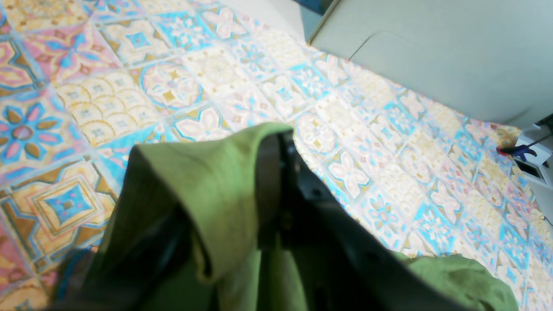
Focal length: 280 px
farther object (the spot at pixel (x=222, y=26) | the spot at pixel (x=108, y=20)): spot at pixel (x=222, y=26)
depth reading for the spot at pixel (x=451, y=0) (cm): 56
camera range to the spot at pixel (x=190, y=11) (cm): 50
